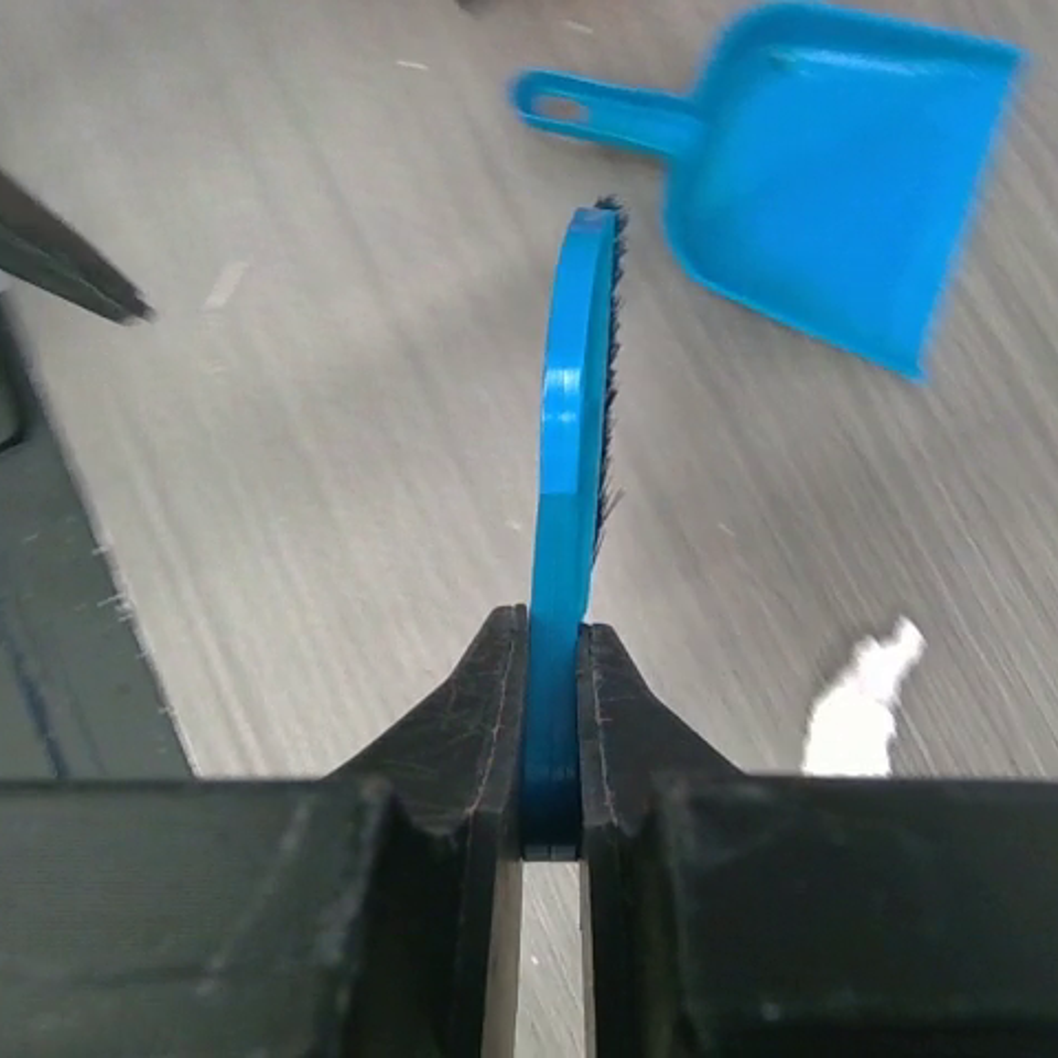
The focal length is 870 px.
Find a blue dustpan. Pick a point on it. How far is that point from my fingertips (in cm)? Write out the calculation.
Where the fingertips would meet: at (553, 632), depth ≈ 14.9 cm
Blue dustpan: at (827, 142), depth ≈ 33.8 cm
Ahead = object depth - fingertip depth = 33.8 - 14.9 = 18.9 cm
Right of the fingertips ≈ 10.4 cm
Down from the fingertips ≈ -17.0 cm
Total distance = √(ahead² + right² + down²) = √(18.9² + 10.4² + (-17.0)²) = 27.5 cm
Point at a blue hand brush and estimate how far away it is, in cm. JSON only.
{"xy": [578, 373], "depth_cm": 16.5}
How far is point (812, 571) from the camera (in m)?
0.335
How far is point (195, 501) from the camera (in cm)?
37.8
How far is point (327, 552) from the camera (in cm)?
36.7
